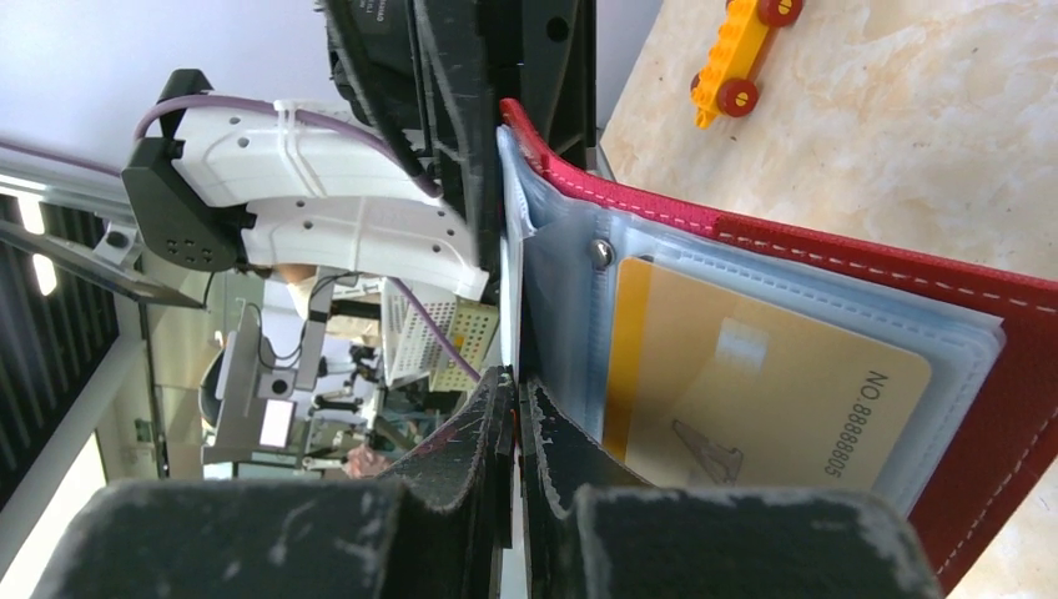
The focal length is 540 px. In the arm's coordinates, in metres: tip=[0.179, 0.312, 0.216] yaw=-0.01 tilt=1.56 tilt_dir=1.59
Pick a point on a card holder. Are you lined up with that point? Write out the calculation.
Card holder: pixel (1001, 452)
Going straight down, the gripper lands at: (1004, 477)
Offset right in the picture ≈ 0.068 m
Offset up in the picture ≈ -0.038 m (as if seen from straight overhead; perspective puts the point's pixel above the landing spot)
Picture right, in the arm's axes = (cos(yaw), sin(yaw)) = (cos(-0.01), sin(-0.01)) = (1.000, -0.010)
Picture up, in the arm's axes = (-sin(yaw), cos(yaw)) = (0.010, 1.000)
Move = offset right × picture right + offset up × picture up = 0.068 × (1.000, -0.010) + (-0.038) × (0.010, 1.000) = (0.068, -0.039) m
New position = tip + move = (0.179, 0.312) + (0.068, -0.039) = (0.247, 0.273) m
Length of the move = √(0.068² + (-0.039)²) = 0.078 m
Lined up (within 0.02 m)? 0.078 ≥ 0.02, so no
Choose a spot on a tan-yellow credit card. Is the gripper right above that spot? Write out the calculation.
Tan-yellow credit card: pixel (761, 398)
Going straight down, the gripper lands at: (1004, 477)
Offset right in the picture ≈ 0.048 m (as if seen from straight overhead; perspective puts the point's pixel left of the landing spot)
Offset up in the picture ≈ -0.024 m (as if seen from straight overhead; perspective puts the point's pixel above the landing spot)
Picture right, in the arm's axes = (cos(yaw), sin(yaw)) = (cos(-0.01), sin(-0.01)) = (1.000, -0.010)
Picture up, in the arm's axes = (-sin(yaw), cos(yaw)) = (0.010, 1.000)
Move = offset right × picture right + offset up × picture up = 0.048 × (1.000, -0.010) + (-0.024) × (0.010, 1.000) = (0.048, -0.024) m
New position = tip + move = (0.179, 0.312) + (0.048, -0.024) = (0.227, 0.288) m
Length of the move = √(0.048² + (-0.024)²) = 0.054 m
Lined up (within 0.02 m)? 0.054 ≥ 0.02, so no
